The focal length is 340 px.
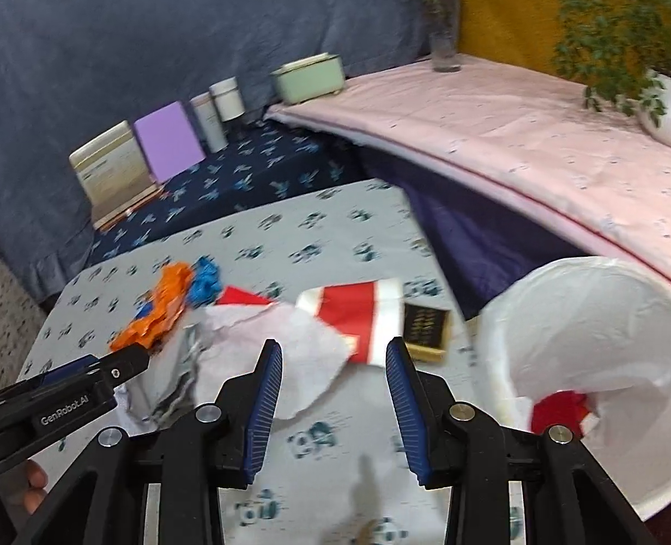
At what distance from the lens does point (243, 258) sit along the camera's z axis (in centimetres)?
43.2

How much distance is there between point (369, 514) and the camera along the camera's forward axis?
18.3cm

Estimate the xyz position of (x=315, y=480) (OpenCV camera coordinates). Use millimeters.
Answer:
(-14, 150, 210)

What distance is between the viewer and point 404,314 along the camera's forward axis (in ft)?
0.921

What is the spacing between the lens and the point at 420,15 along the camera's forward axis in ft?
3.058

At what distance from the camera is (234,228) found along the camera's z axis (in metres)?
0.500

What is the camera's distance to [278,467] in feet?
0.732

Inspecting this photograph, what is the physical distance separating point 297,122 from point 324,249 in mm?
556

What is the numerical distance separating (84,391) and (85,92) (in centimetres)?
99.5

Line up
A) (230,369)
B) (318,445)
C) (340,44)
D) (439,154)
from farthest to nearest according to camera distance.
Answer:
1. (340,44)
2. (439,154)
3. (230,369)
4. (318,445)

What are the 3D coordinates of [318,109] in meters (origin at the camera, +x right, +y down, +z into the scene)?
(-0.043, -0.400, 0.765)

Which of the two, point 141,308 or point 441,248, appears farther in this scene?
point 441,248

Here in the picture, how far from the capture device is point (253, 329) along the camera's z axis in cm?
27.1

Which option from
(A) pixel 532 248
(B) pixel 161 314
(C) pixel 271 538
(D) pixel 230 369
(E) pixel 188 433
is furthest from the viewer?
(A) pixel 532 248

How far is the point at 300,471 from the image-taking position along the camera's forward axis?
21.8cm

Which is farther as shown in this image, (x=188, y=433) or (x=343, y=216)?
(x=343, y=216)

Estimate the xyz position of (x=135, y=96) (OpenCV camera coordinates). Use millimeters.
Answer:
(-597, -525, 782)

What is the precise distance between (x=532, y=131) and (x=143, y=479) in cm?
63.0

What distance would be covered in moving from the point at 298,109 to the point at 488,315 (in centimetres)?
77.4

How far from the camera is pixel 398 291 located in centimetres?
28.4

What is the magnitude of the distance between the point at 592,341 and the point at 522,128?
1.231ft

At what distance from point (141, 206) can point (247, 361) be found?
73.4cm

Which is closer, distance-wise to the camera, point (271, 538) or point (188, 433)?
point (188, 433)
